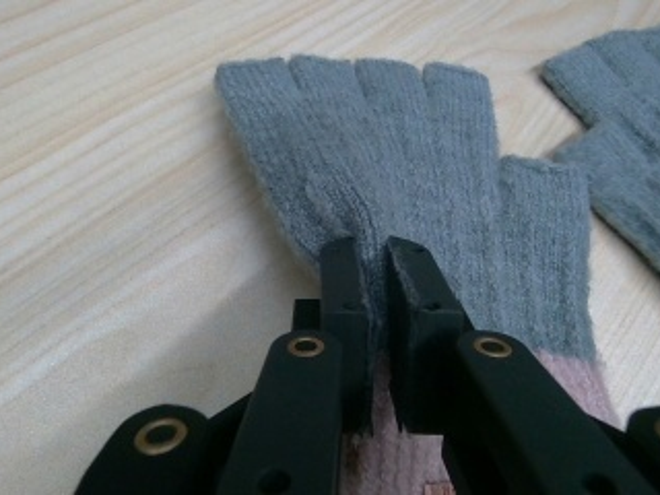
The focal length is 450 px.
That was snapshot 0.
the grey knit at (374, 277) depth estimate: 0.106 m
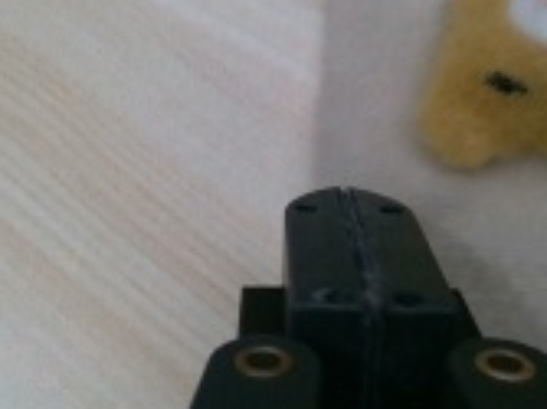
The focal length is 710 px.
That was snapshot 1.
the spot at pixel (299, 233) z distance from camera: 0.090 m
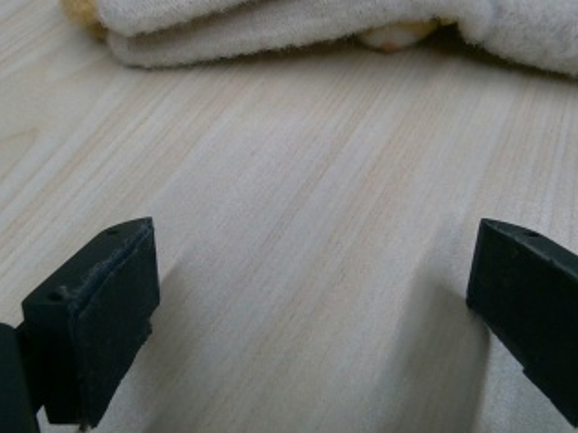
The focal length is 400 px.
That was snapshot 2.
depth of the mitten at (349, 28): 0.127 m
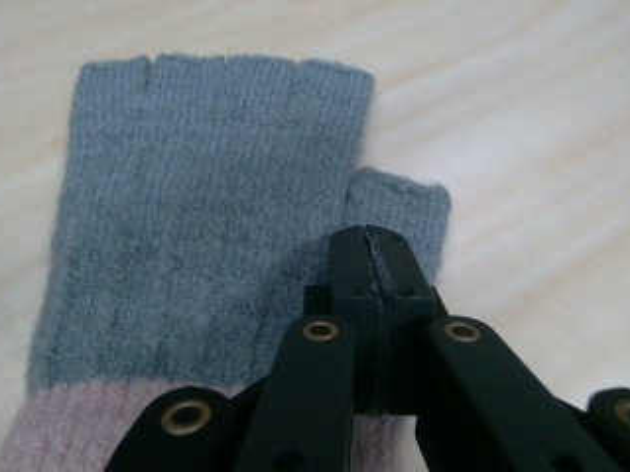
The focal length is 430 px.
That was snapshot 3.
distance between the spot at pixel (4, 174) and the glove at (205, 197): 0.071 m
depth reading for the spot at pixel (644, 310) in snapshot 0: 0.142 m
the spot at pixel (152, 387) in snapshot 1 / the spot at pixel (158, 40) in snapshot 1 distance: 0.070 m
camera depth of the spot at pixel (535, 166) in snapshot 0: 0.154 m
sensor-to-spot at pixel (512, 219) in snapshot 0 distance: 0.140 m
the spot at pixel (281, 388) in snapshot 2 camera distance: 0.093 m
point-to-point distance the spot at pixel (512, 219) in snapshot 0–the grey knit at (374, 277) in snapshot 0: 0.060 m
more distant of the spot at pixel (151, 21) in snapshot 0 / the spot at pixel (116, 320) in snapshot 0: The spot at pixel (151, 21) in snapshot 0
